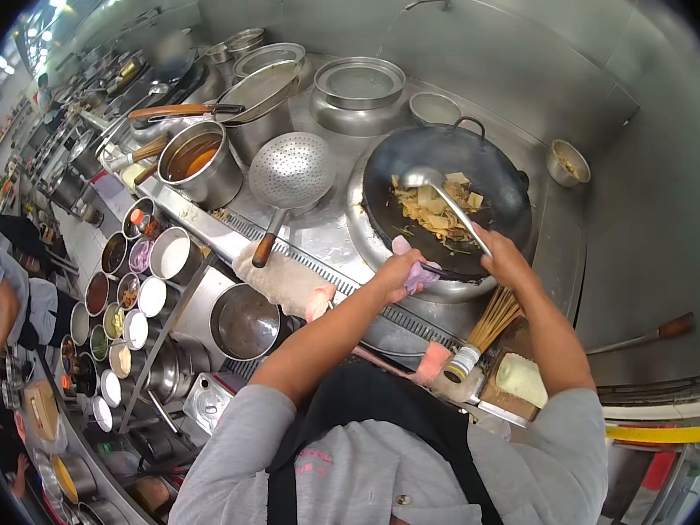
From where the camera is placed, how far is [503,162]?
0.635 metres

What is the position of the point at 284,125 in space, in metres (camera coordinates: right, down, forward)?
(-0.207, -0.435, 0.755)

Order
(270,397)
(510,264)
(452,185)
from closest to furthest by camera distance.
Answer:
(270,397) → (510,264) → (452,185)

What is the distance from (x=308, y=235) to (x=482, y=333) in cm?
52.3

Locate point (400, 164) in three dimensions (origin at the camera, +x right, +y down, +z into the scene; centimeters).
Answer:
(12.6, -24.9, 64.5)

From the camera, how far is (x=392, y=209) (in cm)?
64.7

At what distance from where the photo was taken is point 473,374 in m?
0.553

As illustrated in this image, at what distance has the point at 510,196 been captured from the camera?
625 mm

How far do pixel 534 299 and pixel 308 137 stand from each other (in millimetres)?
721

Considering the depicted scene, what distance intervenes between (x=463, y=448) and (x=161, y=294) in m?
0.758

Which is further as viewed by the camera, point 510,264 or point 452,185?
point 452,185

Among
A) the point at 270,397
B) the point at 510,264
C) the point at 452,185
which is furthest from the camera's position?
the point at 452,185

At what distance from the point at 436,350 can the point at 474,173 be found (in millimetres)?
497

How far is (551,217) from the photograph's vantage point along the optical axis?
69.1 centimetres

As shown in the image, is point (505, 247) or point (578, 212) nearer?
point (505, 247)

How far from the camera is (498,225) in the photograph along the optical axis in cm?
62.8

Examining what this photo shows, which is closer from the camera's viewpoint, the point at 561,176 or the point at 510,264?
the point at 510,264

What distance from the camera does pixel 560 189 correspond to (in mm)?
718

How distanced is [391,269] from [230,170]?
593mm

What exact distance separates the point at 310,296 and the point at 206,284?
36.16 inches

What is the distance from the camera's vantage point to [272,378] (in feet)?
1.067

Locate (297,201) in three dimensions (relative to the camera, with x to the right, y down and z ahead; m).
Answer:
(-0.148, -0.172, 0.730)

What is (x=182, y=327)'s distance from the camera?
116.2cm
